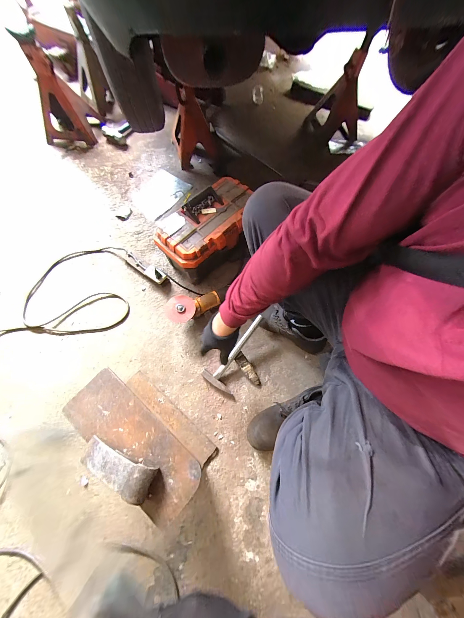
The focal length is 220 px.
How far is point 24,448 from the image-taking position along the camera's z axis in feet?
2.192

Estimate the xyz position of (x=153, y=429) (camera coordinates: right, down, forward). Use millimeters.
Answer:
(-167, 256, 462)

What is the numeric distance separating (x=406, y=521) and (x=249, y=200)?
0.523 meters

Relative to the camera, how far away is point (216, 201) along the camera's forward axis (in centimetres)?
76.5

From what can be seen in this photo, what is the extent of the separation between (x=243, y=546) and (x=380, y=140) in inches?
35.78

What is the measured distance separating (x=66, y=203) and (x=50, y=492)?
1.232 m

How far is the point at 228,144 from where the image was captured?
1243 millimetres

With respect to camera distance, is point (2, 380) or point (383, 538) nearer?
point (383, 538)

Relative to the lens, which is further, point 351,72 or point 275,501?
point 351,72

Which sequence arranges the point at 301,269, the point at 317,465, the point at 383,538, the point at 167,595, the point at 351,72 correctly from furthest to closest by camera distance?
1. the point at 351,72
2. the point at 167,595
3. the point at 301,269
4. the point at 317,465
5. the point at 383,538

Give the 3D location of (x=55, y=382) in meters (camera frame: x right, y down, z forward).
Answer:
(-0.598, 0.249, 0.735)

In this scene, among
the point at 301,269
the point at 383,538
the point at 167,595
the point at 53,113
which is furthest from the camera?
the point at 53,113

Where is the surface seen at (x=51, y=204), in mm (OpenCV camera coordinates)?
(-989, -572, 1194)

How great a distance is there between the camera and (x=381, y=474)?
248mm

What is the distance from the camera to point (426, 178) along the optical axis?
19.5 centimetres

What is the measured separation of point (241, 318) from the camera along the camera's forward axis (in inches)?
17.69

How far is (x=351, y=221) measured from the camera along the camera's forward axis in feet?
0.864

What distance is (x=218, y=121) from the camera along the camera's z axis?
128.9cm

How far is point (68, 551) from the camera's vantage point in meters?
0.580

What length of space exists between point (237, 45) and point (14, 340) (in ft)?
3.481

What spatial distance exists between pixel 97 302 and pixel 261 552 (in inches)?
37.29

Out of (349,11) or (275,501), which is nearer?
(275,501)

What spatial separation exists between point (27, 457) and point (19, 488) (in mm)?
78
